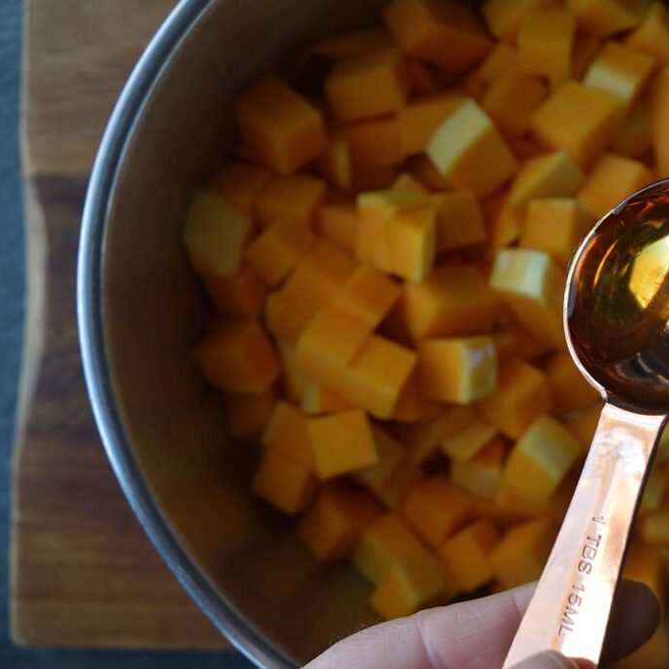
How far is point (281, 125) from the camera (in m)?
0.442
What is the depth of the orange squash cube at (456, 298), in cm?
44.0
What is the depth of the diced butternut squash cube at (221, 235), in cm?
44.0
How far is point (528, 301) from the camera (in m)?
0.434
